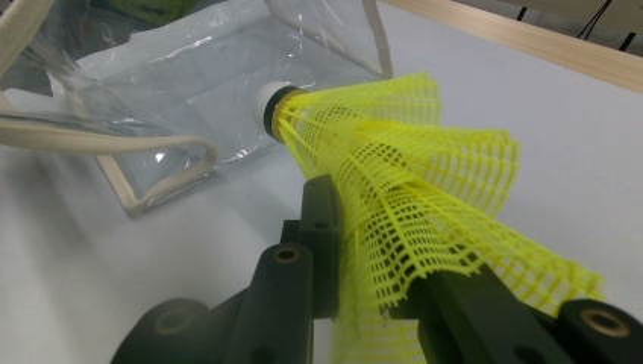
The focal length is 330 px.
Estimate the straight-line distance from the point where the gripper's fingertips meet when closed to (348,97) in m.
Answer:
0.04

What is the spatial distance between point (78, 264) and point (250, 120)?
0.16 m

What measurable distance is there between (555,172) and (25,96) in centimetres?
48.3

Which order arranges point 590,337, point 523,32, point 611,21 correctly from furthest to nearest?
1. point 611,21
2. point 523,32
3. point 590,337

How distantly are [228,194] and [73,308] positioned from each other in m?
0.11

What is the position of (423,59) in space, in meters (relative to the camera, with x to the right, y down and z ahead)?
(0.100, -0.119, 0.321)

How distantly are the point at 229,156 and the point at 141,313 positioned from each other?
121mm

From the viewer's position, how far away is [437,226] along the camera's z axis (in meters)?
0.08

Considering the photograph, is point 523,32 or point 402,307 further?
point 523,32

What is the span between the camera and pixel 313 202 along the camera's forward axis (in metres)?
0.09

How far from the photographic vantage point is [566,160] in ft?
0.75

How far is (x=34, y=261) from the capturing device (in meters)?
0.21

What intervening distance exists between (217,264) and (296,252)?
0.14m

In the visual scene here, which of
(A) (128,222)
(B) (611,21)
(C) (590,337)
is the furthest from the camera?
(B) (611,21)

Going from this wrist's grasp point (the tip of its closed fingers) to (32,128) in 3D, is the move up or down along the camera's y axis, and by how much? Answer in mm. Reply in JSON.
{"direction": "up", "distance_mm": 27}

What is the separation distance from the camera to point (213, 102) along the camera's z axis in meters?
0.30

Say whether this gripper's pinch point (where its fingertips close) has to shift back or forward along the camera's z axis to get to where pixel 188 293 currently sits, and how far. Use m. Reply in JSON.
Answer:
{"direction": "forward", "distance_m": 0.076}

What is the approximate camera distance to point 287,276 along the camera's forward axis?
0.06 m

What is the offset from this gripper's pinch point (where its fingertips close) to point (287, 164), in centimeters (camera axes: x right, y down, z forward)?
(-3.4, -1.9, 13.4)

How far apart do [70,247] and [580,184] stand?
0.34 metres

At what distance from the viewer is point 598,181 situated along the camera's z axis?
215mm

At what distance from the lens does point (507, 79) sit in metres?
0.29

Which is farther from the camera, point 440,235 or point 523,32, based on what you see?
point 523,32

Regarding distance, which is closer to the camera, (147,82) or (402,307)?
(402,307)

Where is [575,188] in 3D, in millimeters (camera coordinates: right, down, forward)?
(166, 5, 213)

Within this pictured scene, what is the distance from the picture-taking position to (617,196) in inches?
8.14

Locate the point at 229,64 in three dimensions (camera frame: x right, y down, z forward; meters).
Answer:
(-0.095, -0.122, 0.342)
